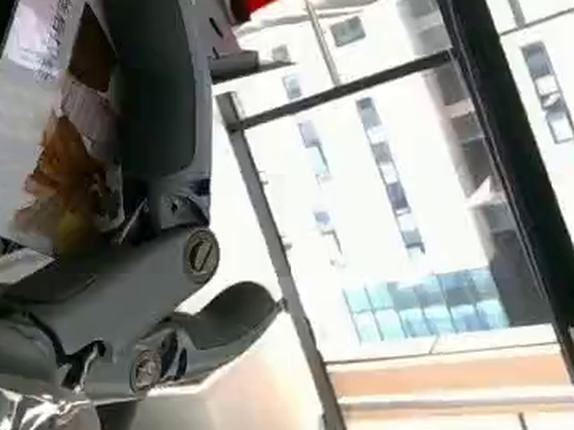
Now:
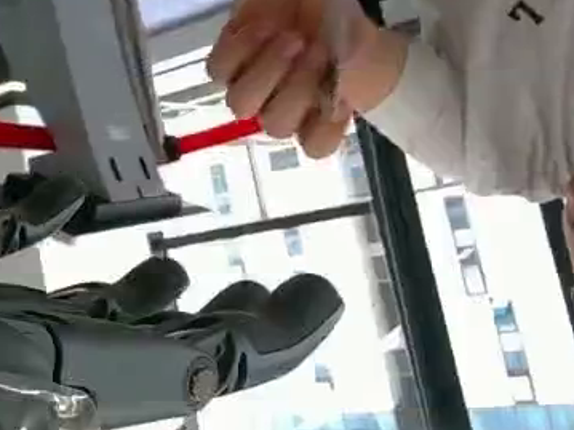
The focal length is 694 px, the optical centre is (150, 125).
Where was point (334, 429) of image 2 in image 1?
[429, 290]
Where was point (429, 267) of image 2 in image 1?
[516, 116]
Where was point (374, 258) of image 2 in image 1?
[454, 118]
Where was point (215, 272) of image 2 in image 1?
[289, 157]
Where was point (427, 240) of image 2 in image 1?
[512, 88]
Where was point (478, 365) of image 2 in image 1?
out of view
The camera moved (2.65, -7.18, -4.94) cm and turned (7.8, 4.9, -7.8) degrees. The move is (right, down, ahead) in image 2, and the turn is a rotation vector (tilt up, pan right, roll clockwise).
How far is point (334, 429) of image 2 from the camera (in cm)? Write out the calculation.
In image 1: (429, 290)
Lens distortion: small
Corrected for the turn = (429, 290) rotated by (-7.8, -4.9, 7.8) degrees = (342, 421)
Disparity in x = 342 − 334 = 8 px, too small to triangulate
Depth ≈ 352.9 cm
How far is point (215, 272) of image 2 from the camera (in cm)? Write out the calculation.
In image 1: (289, 157)
Lens distortion: small
Corrected for the turn = (289, 157) rotated by (-7.8, -4.9, 7.8) degrees = (218, 266)
Disparity in y = 266 − 272 = -6 px, too small to triangulate
Depth ≈ 390.9 cm
